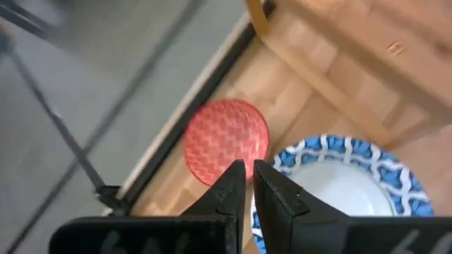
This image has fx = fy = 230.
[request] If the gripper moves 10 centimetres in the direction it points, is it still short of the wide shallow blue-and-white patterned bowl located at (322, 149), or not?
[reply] yes
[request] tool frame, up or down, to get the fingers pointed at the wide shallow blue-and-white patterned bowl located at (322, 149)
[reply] You'd move down.
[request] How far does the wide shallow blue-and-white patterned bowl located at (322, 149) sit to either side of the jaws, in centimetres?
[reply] From here, 10.2 centimetres right.
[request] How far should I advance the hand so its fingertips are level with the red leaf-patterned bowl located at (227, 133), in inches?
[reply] 8.7 inches from the fingertips.
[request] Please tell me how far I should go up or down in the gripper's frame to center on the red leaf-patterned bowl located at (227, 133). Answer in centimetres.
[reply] Go 6.7 centimetres down.
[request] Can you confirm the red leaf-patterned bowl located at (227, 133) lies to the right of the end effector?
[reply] no
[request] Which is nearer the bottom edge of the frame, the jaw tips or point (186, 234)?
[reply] Point (186, 234) is closer to the bottom edge than the jaw tips.
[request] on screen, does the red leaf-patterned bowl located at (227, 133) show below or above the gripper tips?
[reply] The red leaf-patterned bowl located at (227, 133) appears above the gripper tips in the 2D image.
